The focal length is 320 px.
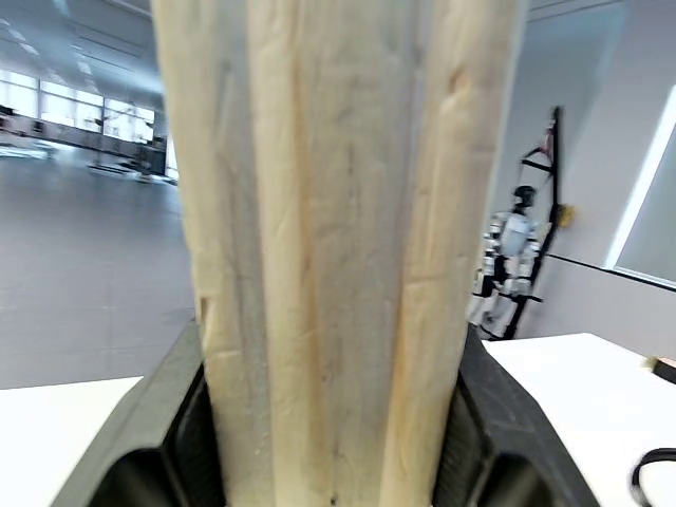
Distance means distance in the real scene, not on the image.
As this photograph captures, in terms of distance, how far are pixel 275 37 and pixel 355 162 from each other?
0.057 ft

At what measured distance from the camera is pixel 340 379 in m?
0.060

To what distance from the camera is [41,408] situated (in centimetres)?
35.7

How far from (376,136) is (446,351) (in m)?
0.039

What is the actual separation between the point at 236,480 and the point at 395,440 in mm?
35

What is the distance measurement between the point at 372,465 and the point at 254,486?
0.084ft

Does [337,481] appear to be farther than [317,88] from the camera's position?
Yes

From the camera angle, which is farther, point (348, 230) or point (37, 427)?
point (37, 427)

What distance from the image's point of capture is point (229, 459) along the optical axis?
6.5 centimetres

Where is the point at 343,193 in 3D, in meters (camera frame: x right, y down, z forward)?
(0.001, -0.012, 0.048)

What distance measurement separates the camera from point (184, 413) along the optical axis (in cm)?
5.4

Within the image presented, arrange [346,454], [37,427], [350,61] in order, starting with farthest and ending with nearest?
1. [37,427]
2. [346,454]
3. [350,61]

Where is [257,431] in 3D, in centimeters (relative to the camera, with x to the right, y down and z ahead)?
(-1.6, 3.0, 6.2)

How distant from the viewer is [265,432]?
6.3cm

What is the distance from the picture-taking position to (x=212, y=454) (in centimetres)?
6.1

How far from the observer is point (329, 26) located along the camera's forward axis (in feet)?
0.125

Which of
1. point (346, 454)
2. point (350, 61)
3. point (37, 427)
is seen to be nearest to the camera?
point (350, 61)

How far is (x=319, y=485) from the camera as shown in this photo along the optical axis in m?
0.068

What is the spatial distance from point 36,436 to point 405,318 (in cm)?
44.5

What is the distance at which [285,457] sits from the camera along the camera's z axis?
64 mm

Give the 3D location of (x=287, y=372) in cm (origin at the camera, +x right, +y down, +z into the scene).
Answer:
(-0.9, 1.8, 5.9)
